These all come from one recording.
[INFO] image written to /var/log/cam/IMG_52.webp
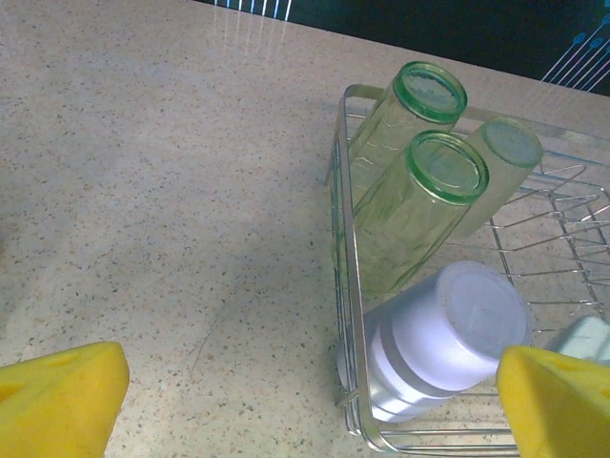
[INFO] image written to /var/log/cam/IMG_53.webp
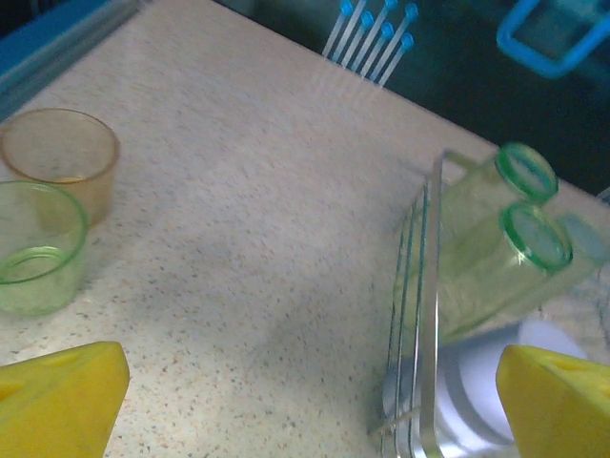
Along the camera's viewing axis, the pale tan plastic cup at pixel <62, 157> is 12 in out.
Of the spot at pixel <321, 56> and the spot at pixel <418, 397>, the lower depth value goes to the spot at pixel <418, 397>.
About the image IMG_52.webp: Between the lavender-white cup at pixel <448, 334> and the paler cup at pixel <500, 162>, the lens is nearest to the lavender-white cup.
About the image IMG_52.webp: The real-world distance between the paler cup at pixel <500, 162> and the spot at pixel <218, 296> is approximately 11 in.
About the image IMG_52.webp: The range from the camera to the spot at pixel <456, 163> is 10 in.
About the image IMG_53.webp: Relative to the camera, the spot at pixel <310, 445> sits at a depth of 11 in.
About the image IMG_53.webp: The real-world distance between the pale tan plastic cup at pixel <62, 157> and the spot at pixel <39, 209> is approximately 3 in.
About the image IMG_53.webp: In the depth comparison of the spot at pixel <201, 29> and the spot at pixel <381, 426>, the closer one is the spot at pixel <381, 426>.
